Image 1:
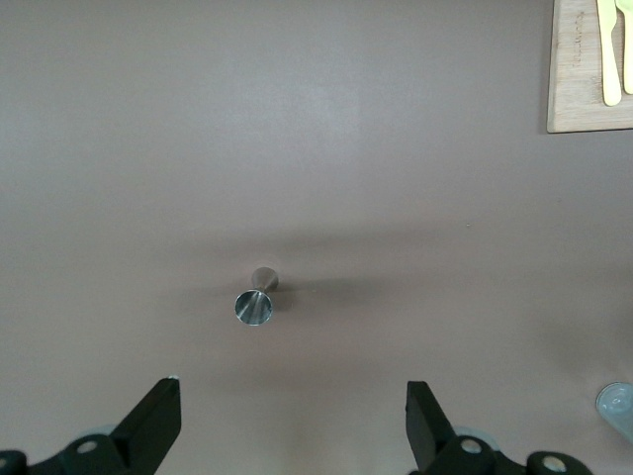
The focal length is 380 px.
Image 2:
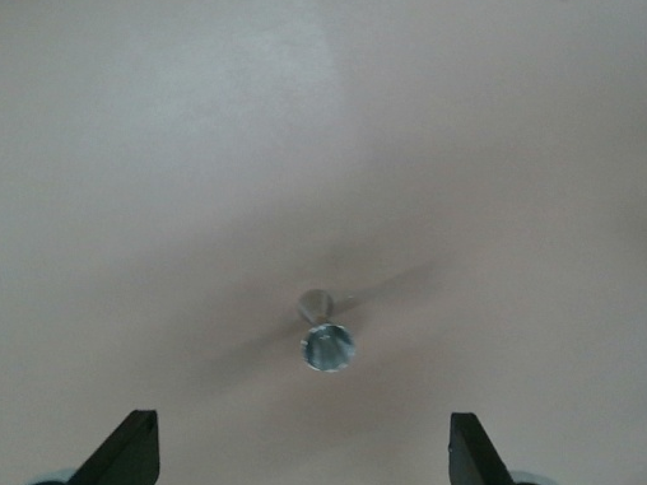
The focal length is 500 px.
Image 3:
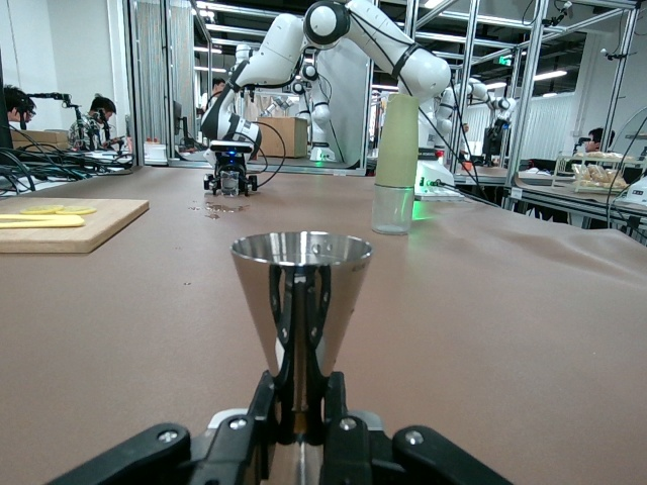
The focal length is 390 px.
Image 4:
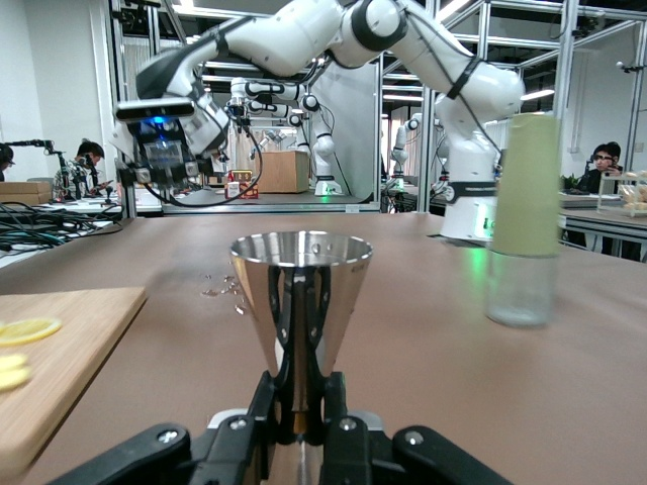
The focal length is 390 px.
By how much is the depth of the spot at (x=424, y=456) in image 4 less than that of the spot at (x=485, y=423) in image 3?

4.8 in

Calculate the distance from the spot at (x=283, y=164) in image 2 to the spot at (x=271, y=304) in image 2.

6.3 in

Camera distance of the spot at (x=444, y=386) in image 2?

24.3 in

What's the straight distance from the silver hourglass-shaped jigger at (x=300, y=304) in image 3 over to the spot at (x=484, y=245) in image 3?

23.5 in

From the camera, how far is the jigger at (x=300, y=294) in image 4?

4.3 in

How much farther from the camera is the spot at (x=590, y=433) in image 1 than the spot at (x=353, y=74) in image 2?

5.5 in

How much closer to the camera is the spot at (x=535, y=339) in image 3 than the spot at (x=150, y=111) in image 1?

8.4 in

